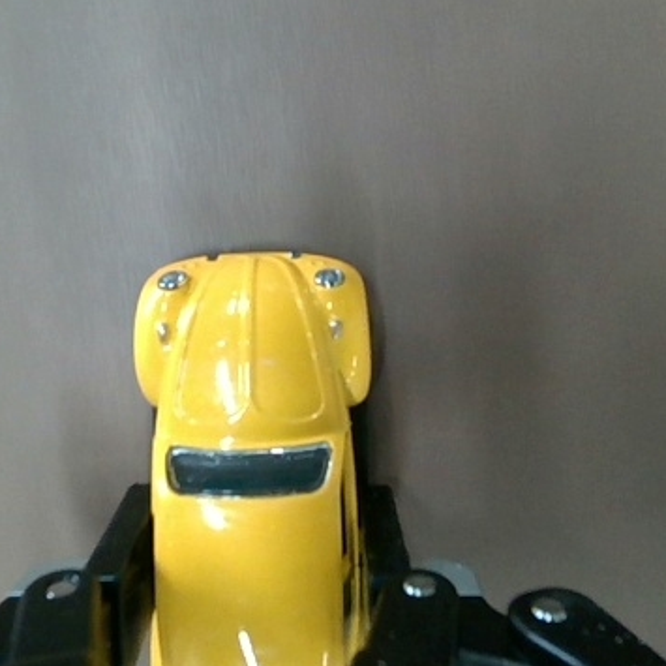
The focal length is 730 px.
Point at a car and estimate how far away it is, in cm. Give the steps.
Location: (254, 363)
Edges: (151, 470), (355, 470)
Size in pixels = 355 - 151 = 204 px
Physical size: about 3.8 cm
Depth = focal length * physical size / size in pixels = 730 * 3.8 / 204 = 13.6 cm
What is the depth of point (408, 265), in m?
0.16
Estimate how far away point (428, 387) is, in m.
0.16
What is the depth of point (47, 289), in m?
0.16
